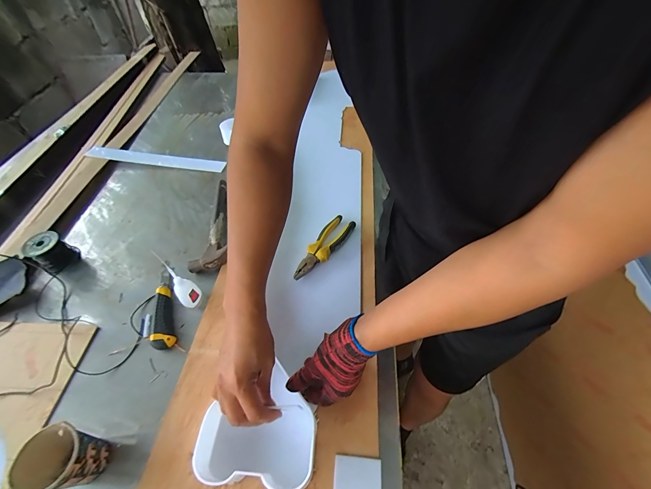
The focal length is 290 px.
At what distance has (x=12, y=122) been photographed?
63.43 inches

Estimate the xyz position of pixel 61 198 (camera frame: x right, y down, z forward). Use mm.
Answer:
(-716, -124, 792)

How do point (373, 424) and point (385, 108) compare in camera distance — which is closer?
point (385, 108)

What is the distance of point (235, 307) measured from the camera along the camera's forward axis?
38.3 cm

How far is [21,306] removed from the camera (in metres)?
0.602

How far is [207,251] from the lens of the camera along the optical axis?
65.2 cm

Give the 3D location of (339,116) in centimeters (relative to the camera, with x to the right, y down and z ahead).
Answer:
(4.9, -45.3, 103.7)

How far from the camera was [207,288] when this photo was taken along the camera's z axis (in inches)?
25.79

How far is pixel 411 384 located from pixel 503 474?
669 mm

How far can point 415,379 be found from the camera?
2.221 ft

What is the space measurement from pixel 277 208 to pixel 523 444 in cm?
111.5

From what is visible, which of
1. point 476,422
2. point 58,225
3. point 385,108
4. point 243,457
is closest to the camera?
point 385,108

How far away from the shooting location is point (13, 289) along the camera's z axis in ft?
2.007

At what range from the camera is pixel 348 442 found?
0.435 meters

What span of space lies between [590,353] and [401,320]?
0.674 meters

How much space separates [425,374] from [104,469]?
0.599 m

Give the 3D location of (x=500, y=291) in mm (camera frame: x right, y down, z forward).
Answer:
(165, 45, 277)

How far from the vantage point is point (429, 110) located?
0.766ft

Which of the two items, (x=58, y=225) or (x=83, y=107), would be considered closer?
(x=58, y=225)

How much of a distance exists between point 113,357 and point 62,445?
14.5 cm

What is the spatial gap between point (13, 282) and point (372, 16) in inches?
33.16

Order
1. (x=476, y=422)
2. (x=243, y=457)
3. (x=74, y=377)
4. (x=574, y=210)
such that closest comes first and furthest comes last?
(x=574, y=210) → (x=243, y=457) → (x=74, y=377) → (x=476, y=422)

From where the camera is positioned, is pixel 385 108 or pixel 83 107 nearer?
pixel 385 108
